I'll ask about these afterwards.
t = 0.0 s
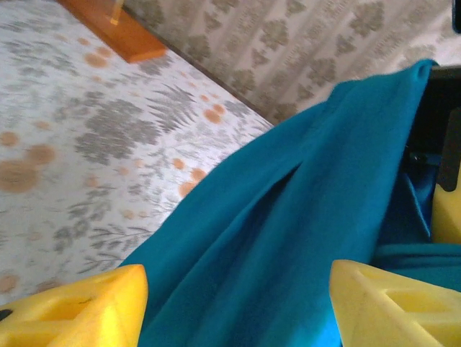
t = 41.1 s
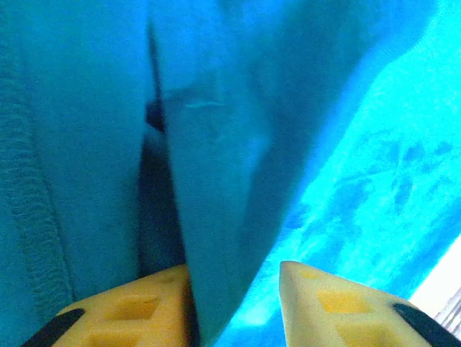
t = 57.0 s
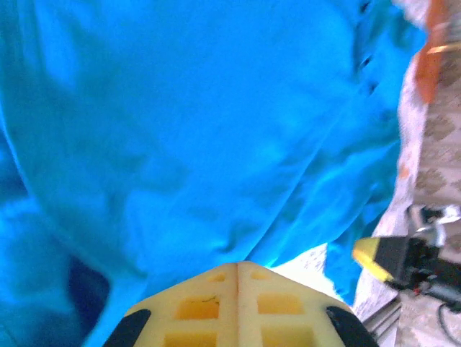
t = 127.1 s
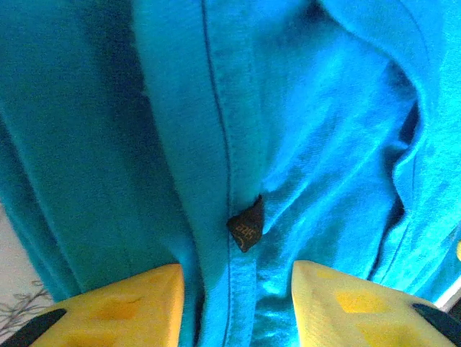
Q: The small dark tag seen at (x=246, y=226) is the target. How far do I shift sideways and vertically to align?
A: 0.2 centimeters to the right; 1.9 centimeters up.
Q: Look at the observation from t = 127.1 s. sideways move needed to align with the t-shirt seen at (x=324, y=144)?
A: 3.0 centimeters to the right.
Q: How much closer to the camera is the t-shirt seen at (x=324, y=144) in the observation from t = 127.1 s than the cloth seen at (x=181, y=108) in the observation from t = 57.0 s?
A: 9.7 centimeters.
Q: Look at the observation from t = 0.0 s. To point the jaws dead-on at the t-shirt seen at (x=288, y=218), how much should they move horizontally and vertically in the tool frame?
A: 2.2 centimeters to the right; 0.2 centimeters up.
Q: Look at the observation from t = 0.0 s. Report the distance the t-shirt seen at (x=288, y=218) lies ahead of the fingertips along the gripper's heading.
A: Around 3.1 centimeters.
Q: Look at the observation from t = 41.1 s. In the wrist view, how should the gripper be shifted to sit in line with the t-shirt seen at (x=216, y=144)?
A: 0.7 centimeters to the left; 4.1 centimeters up.
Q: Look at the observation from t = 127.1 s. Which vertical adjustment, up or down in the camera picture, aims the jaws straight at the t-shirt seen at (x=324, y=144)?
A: Up.
